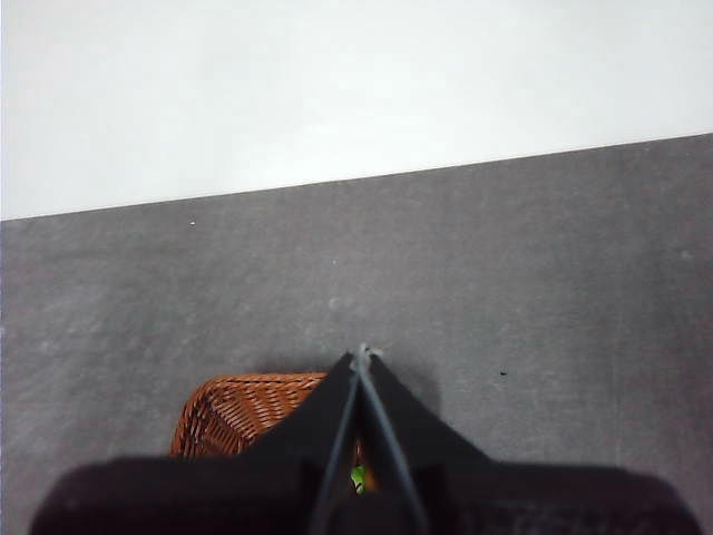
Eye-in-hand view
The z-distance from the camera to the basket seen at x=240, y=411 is 16.7 in.
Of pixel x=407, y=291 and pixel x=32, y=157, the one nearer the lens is pixel x=407, y=291.
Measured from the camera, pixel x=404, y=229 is 22.8 in away.
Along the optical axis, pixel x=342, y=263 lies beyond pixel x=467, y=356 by 3.7 in.
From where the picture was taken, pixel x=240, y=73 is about 21.1 in away.
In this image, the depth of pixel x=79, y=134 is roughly 24.0 in.
